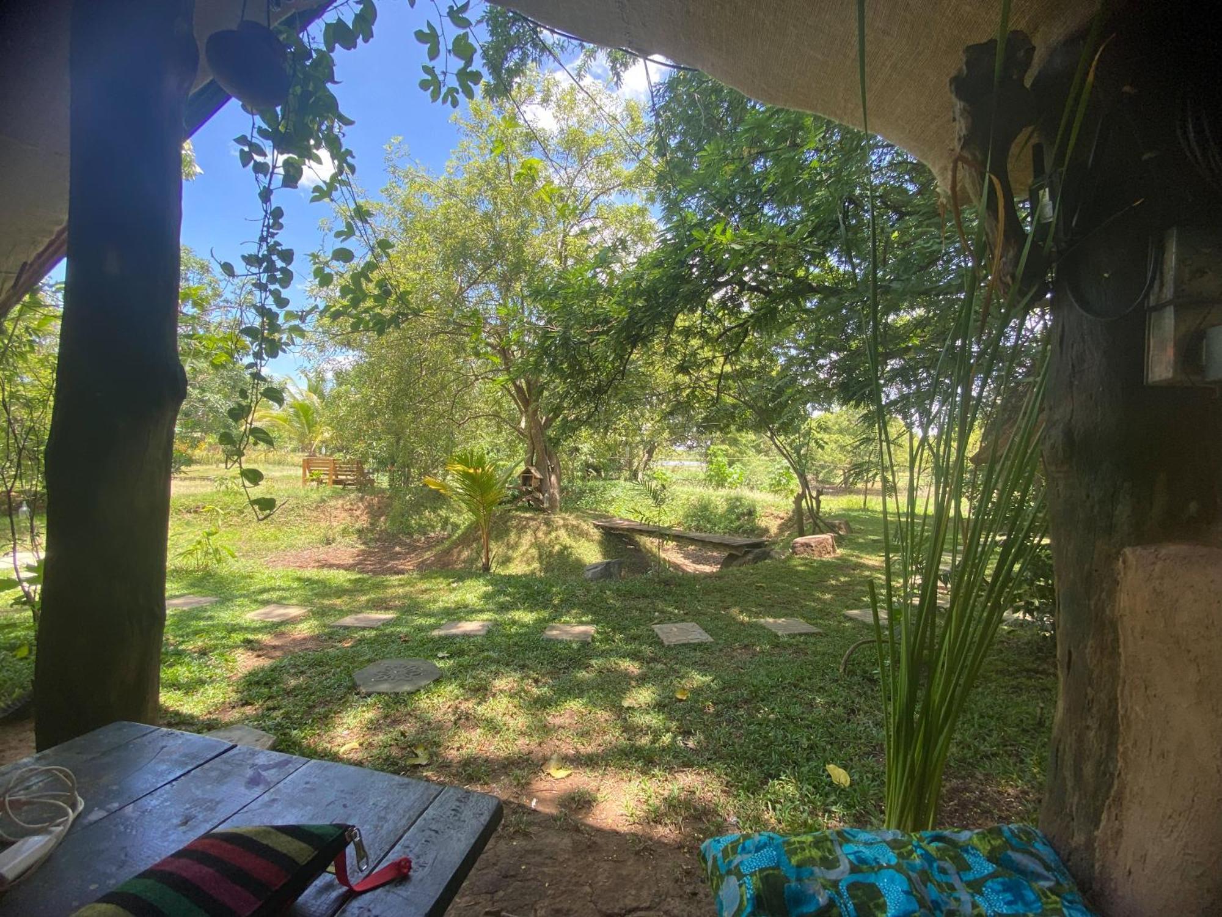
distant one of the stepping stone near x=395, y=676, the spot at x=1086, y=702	the stepping stone near x=395, y=676
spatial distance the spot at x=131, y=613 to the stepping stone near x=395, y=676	183 cm
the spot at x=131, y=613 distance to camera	226 cm
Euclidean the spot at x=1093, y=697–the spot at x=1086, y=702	3 cm
